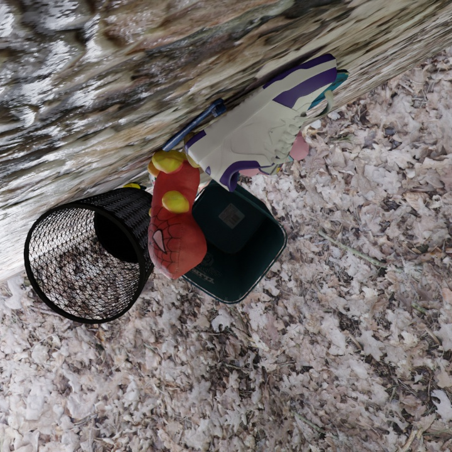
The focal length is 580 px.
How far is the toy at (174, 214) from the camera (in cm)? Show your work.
Edge pixels: (177, 151), (176, 278)
Physical span across the view: about 21.6 cm
Span in the image = sqrt((177 - 176)^2 + (278 - 151)^2) = 127 px
Depth = focal length * physical span / span in the image = 580 * 21.6 / 127 = 98.6 cm
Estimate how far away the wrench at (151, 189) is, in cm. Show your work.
Edge pixels: (145, 190), (201, 188)
Physical span across the view: about 12.9 cm
Span in the image = sqrt((201 - 145)^2 + (190 - 188)^2) = 56 px
Depth = focal length * physical span / span in the image = 580 * 12.9 / 56 = 133.6 cm
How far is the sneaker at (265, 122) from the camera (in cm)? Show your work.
Edge pixels: (206, 173), (346, 71)
Physical span across the view: about 24.2 cm
Span in the image = sqrt((346 - 206)^2 + (173 - 71)^2) = 173 px
Depth = focal length * physical span / span in the image = 580 * 24.2 / 173 = 81.1 cm
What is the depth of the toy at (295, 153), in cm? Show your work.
Edge pixels: (244, 176), (304, 137)
Physical span across the view: about 12.9 cm
Span in the image = sqrt((304 - 244)^2 + (176 - 137)^2) = 72 px
Depth = focal length * physical span / span in the image = 580 * 12.9 / 72 = 103.9 cm
